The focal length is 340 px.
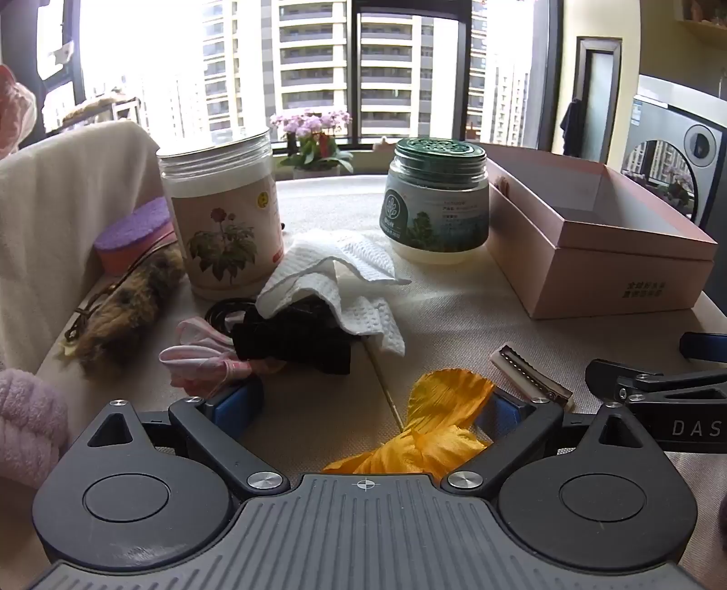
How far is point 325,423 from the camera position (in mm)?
141

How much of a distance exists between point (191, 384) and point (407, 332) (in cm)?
11.8

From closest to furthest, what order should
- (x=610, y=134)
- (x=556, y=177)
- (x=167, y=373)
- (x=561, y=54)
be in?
1. (x=167, y=373)
2. (x=556, y=177)
3. (x=610, y=134)
4. (x=561, y=54)

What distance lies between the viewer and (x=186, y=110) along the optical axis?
5.750 feet

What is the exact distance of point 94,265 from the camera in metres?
0.226

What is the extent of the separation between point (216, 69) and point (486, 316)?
2.294 metres

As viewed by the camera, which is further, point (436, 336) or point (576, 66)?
point (576, 66)

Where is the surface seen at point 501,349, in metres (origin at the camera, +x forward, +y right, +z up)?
(0.167, 0.071, -0.027)

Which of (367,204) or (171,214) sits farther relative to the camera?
(367,204)

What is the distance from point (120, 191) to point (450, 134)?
2.193 meters

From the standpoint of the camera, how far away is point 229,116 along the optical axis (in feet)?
6.043

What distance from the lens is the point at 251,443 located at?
13.1 centimetres

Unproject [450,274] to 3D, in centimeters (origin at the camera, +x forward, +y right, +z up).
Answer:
(23.5, 5.9, 1.7)

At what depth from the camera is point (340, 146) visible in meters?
2.001

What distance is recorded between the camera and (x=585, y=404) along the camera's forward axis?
14.4 centimetres

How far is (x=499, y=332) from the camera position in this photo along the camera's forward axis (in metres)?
0.189

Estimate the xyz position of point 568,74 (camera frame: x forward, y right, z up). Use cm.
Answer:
(156.9, 132.8, 148.6)

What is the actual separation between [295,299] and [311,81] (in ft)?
7.008

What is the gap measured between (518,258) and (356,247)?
11.1 centimetres

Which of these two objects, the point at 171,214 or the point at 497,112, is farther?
the point at 497,112

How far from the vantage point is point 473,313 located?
0.664ft

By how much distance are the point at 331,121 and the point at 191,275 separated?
65.50 inches

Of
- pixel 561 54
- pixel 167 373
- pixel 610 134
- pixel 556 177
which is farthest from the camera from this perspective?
pixel 561 54
